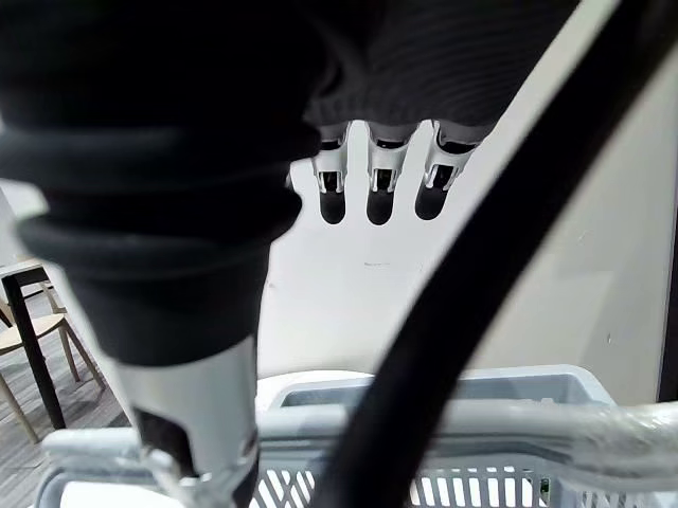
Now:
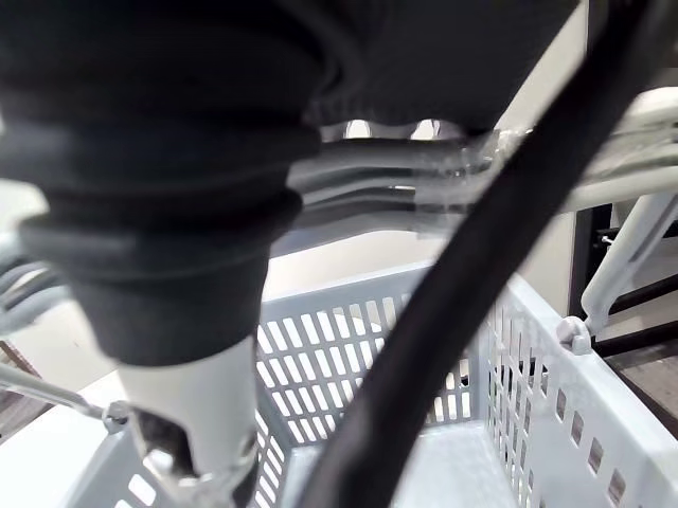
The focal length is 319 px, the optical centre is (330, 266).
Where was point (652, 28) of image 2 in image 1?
on the gripper
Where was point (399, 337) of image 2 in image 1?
on the gripper
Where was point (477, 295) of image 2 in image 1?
on the gripper
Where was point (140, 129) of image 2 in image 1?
on the gripper
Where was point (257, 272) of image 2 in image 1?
on the gripper
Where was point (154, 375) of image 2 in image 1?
on the gripper
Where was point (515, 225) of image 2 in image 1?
on the gripper
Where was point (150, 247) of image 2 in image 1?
on the gripper
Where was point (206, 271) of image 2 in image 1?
on the gripper
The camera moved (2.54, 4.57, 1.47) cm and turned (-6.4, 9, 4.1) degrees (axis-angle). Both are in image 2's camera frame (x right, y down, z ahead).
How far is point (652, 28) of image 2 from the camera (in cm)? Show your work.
Same point in image 1: it moves with the camera, so can't triangulate
Estimated depth ≈ 4.8 cm
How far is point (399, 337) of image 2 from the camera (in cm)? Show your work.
Same point in image 1: it moves with the camera, so can't triangulate
Estimated depth ≈ 5.1 cm
